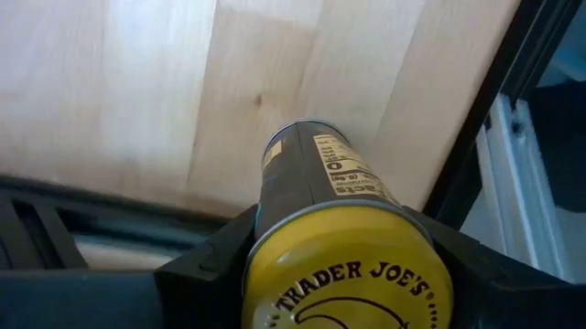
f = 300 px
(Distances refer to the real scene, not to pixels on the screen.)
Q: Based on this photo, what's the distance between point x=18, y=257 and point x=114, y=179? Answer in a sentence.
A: It's about 58 millimetres.
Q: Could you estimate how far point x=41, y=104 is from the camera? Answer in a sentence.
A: Its depth is about 144 millimetres.
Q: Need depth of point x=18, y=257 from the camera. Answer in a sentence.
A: Point x=18, y=257 sits about 110 millimetres away.
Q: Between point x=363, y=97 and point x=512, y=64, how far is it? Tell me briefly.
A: ~79 millimetres
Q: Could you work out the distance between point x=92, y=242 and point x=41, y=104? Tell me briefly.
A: Approximately 73 millimetres.
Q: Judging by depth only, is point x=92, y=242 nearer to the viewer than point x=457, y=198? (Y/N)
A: Y.
